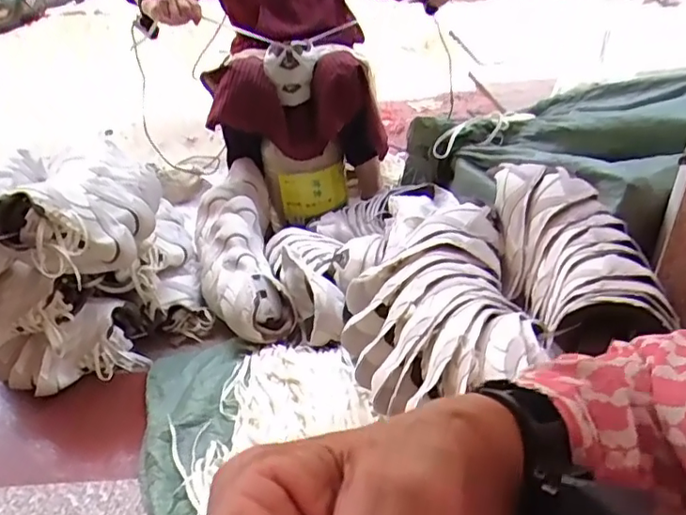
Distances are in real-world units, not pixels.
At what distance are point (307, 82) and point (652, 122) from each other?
2.638 ft

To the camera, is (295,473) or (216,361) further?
(216,361)

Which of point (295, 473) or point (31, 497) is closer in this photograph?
point (295, 473)

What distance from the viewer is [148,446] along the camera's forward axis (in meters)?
0.93

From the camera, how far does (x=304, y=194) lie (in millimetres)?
1479

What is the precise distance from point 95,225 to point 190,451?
1.349 feet

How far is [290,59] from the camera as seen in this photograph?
49.87 inches

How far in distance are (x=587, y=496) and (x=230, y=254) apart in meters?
1.06

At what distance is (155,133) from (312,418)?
1.60 metres

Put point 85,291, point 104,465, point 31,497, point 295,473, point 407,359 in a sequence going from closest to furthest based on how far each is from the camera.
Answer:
1. point 295,473
2. point 407,359
3. point 31,497
4. point 85,291
5. point 104,465

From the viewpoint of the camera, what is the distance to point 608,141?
1266 mm

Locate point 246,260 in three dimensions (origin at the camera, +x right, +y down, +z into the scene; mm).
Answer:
(-203, 7, 1210)

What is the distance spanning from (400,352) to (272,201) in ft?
2.69

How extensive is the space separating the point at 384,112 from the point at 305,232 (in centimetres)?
145.8

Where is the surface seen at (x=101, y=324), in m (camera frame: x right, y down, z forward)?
(-0.449, 0.125, 1.068)

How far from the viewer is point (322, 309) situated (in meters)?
1.07

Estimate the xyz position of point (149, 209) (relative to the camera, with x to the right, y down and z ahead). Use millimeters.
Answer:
(-355, -89, 1055)

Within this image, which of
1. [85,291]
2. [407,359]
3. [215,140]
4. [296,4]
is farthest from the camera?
[215,140]

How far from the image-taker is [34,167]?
115.9cm

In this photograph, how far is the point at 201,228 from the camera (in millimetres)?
1350

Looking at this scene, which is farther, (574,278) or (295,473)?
(574,278)

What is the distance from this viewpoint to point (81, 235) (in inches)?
37.79

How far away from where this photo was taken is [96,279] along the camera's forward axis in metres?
1.09
